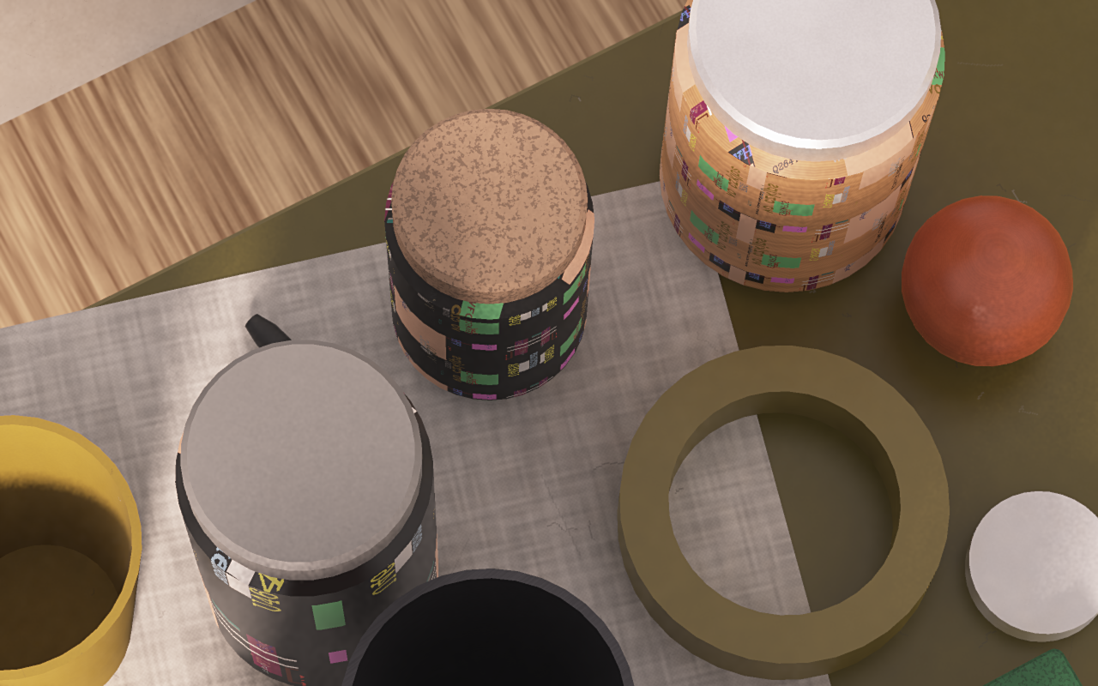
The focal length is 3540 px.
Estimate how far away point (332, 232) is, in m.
1.210
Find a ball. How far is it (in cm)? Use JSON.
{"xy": [986, 280], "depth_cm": 115.0}
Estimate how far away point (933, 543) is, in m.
1.154
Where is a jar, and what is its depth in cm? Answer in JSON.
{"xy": [305, 504], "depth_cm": 102.5}
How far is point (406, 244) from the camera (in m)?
1.093
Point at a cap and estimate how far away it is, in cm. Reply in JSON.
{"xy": [1035, 566], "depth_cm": 116.6}
